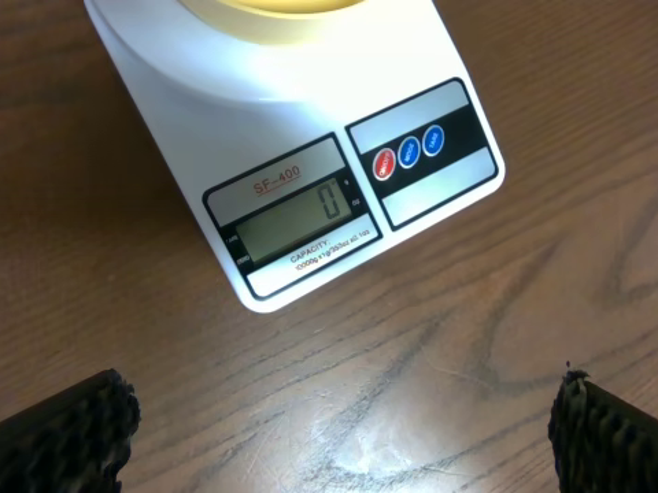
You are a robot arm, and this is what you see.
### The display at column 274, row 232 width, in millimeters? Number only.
20

